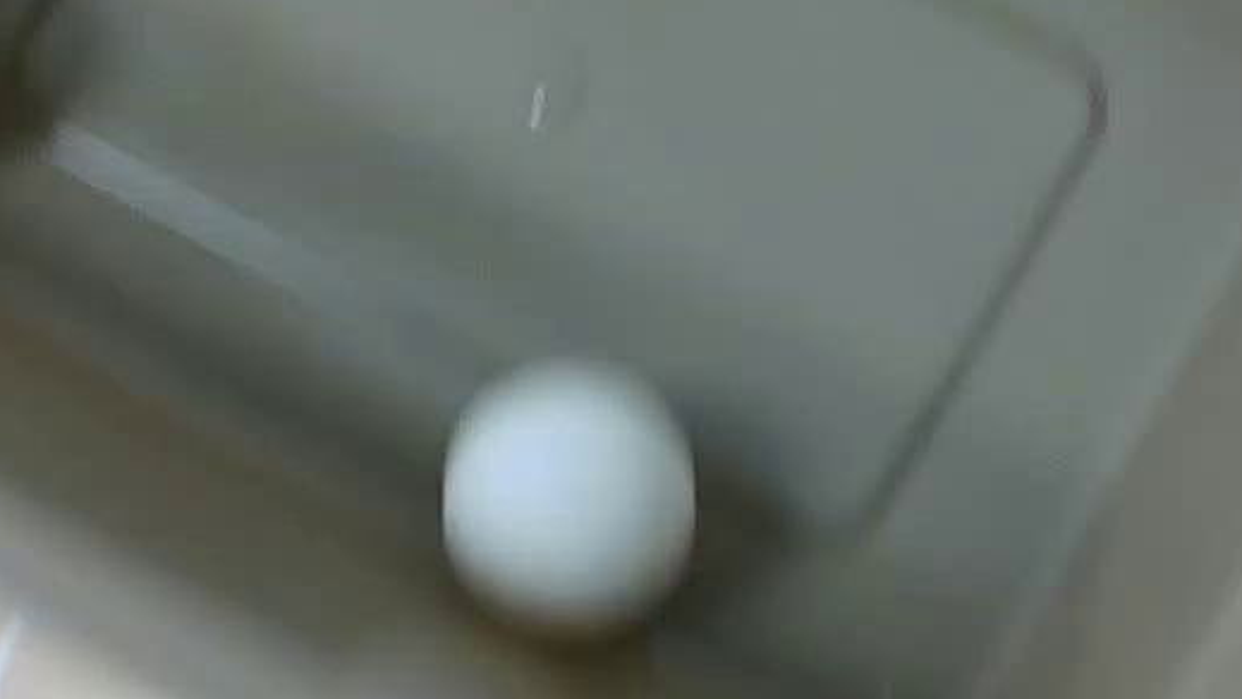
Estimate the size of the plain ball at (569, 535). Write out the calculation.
Actual size: about 4.4 cm
Edges: (569, 362), (569, 635)
Apparent size = 635 - 362 = 273 px
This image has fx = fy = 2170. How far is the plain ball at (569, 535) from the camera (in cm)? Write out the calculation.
Distance from the camera = focal length * actual size / apparent size = 2170 * 4.4 / 273 = 35.0 cm
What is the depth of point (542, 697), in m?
0.31
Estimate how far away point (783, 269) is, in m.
0.37
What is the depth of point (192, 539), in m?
0.29
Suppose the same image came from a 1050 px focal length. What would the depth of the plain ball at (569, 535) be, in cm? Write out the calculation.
Distance from the camera = focal length * actual size / apparent size = 1050 * 4.4 / 273 = 16.9 cm
